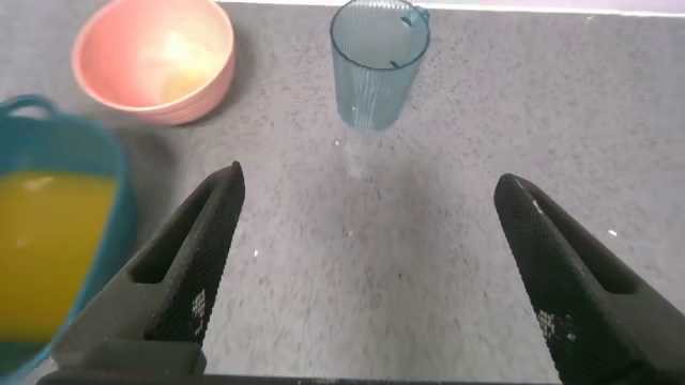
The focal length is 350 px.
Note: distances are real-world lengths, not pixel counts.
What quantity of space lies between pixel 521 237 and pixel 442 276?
9.09 inches

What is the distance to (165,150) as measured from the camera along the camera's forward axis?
0.37m

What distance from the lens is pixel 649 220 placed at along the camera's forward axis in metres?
0.35

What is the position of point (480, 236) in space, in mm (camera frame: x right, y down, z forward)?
(137, 40, 339)

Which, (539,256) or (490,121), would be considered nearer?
(539,256)

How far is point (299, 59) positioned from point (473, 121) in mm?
216

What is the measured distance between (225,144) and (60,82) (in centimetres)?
21.9

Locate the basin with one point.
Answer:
(54,118)

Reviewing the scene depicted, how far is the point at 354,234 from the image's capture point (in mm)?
339

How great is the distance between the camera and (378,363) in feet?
0.98

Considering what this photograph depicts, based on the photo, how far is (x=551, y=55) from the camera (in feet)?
1.38

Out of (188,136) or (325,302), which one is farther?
(188,136)

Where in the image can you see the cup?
(377,64)

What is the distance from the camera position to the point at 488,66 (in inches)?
16.28

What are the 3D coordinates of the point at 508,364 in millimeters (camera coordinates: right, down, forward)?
(146, 145, 298)

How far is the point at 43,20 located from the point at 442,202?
536 millimetres

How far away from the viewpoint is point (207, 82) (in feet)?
1.02

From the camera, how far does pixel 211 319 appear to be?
1.014 ft

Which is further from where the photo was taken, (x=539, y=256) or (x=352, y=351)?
(x=352, y=351)
